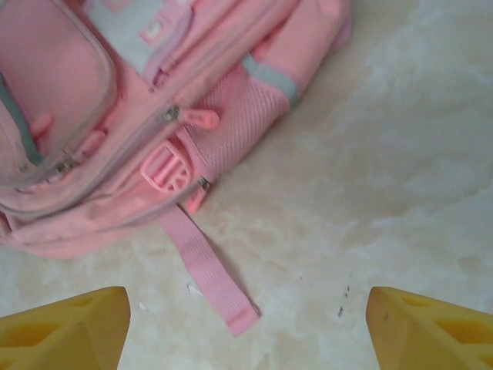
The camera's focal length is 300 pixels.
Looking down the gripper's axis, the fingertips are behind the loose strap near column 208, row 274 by 12 centimetres.
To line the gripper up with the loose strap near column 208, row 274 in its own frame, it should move 3 centimetres to the left and 9 centimetres down.
